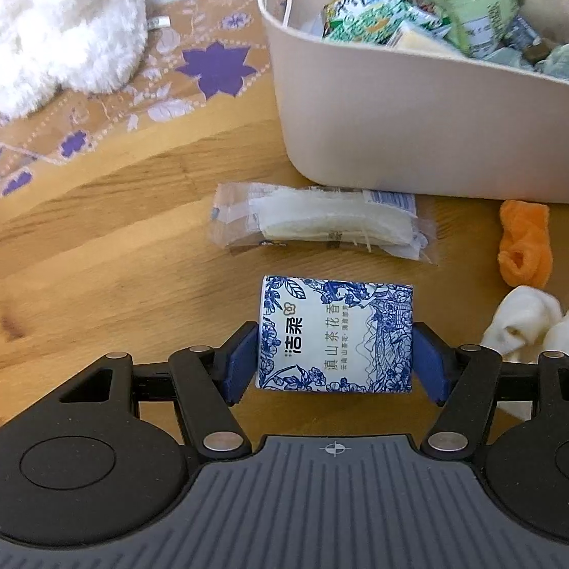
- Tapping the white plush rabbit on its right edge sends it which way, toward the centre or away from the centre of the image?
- Away from the centre
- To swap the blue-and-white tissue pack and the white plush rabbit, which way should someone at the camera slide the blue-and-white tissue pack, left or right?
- Left
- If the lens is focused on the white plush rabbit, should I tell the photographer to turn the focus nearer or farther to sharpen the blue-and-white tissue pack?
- Nearer
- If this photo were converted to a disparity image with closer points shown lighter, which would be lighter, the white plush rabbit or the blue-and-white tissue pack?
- The blue-and-white tissue pack
